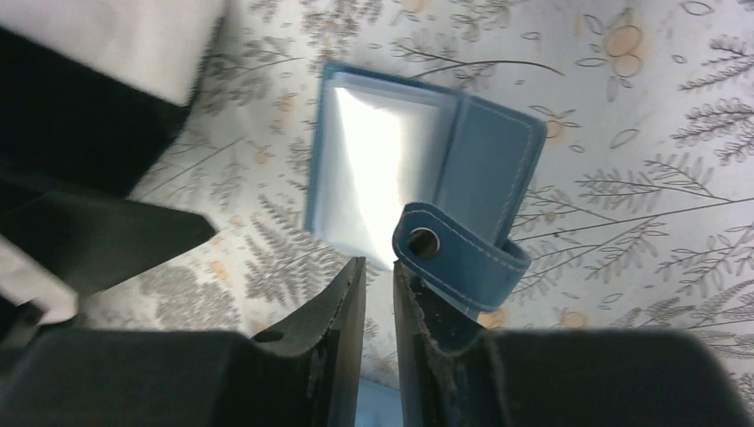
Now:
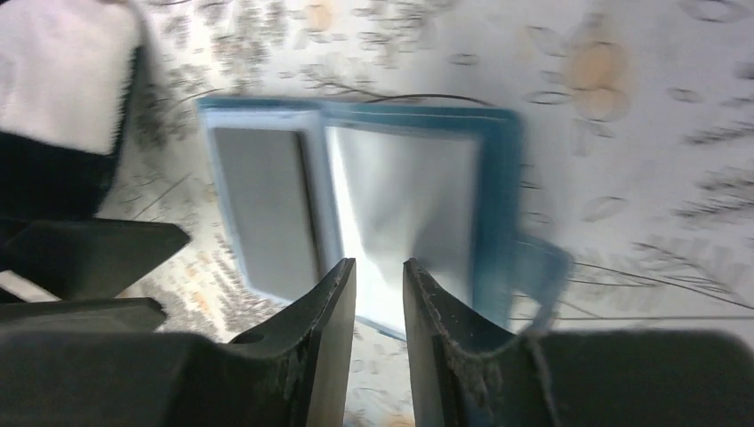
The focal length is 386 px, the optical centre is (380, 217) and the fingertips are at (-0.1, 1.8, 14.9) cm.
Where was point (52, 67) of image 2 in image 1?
[150, 20]
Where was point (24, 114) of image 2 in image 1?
[119, 58]
